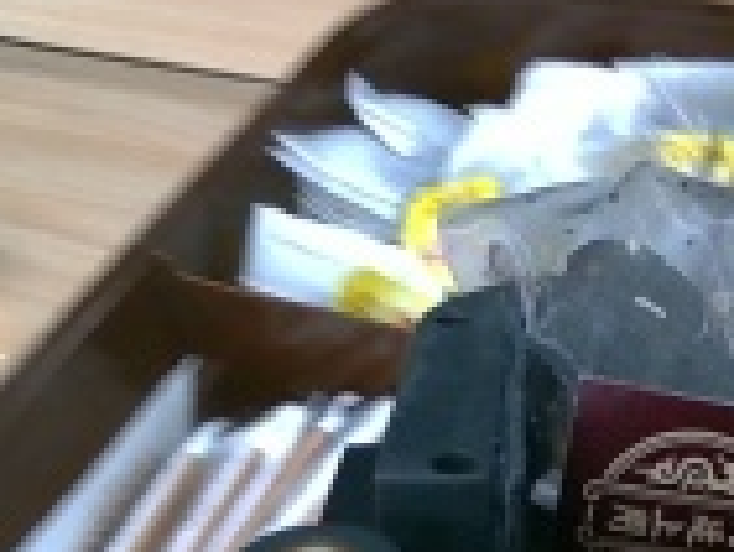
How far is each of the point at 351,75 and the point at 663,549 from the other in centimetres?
26.4

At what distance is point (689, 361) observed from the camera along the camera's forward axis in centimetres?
9.0

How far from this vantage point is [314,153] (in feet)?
1.025

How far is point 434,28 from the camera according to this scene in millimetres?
337

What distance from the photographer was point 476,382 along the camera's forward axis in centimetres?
8.5

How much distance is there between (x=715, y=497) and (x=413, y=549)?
2.5 cm

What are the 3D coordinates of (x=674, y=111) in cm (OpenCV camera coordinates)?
(8.4, -4.5, 29.9)

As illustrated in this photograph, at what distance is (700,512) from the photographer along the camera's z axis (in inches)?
3.31

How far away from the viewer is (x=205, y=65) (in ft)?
1.502

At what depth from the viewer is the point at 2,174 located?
0.433 m

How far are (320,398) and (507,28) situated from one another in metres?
0.129

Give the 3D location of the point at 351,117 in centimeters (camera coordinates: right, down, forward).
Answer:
(-0.3, -4.6, 33.3)

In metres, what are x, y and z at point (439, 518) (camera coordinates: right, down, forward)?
(0.005, 0.016, 0.073)

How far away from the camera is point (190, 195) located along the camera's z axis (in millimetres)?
290

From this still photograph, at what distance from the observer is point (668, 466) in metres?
0.084

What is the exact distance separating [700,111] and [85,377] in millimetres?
170
